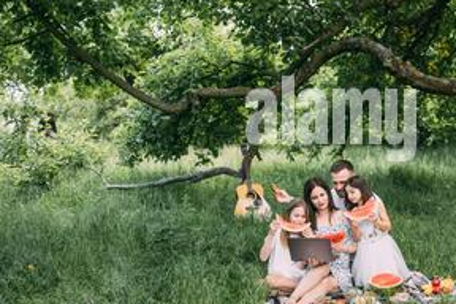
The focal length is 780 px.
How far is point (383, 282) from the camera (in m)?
6.12
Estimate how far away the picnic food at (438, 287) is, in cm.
607.8
